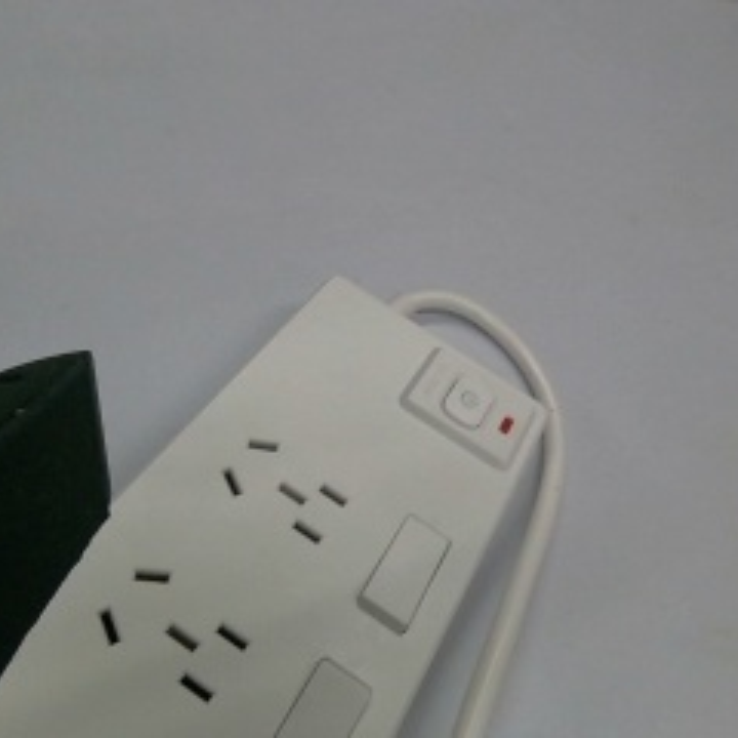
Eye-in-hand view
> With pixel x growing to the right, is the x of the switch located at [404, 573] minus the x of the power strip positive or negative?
positive
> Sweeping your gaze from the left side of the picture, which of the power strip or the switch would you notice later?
the switch
